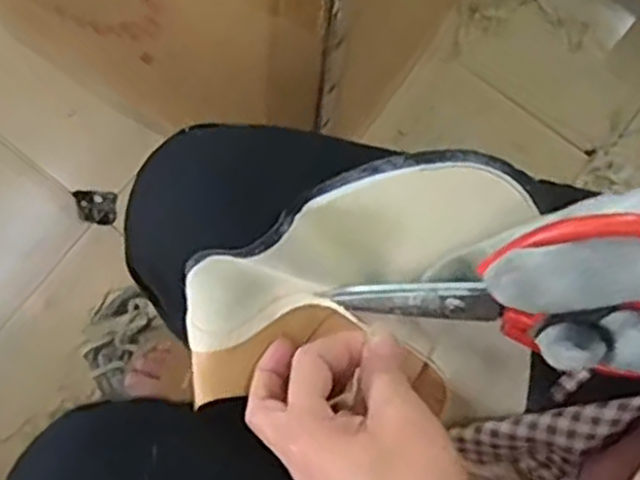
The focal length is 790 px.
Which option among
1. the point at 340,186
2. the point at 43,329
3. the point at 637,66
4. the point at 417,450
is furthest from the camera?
the point at 637,66

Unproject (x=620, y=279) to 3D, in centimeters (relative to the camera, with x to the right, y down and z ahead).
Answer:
(11.8, 1.6, 31.6)

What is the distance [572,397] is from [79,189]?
32.38 inches

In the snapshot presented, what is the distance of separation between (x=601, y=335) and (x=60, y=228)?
2.806ft

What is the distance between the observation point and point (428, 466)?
0.32 m

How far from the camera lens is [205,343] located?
0.41m

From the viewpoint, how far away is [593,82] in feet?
3.74

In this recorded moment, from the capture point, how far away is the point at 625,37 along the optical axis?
45.56 inches

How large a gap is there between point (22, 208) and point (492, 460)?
0.83 meters

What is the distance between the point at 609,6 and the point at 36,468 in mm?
1074

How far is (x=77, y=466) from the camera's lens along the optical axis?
0.39m

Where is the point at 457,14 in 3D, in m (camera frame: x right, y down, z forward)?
(0.195, -0.321, 1.135)

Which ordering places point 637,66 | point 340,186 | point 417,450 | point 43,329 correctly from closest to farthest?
1. point 417,450
2. point 340,186
3. point 43,329
4. point 637,66

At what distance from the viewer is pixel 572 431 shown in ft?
1.27

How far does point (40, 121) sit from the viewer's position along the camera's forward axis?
108.2 cm

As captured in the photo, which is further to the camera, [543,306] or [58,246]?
[58,246]

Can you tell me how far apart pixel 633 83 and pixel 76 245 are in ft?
2.65

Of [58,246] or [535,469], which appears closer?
[535,469]

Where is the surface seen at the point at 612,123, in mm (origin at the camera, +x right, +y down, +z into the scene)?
(409, -164, 1126)

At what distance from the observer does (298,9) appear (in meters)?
0.53

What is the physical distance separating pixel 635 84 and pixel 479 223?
863mm

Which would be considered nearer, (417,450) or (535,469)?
(417,450)

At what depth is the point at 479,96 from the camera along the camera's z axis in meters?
1.13
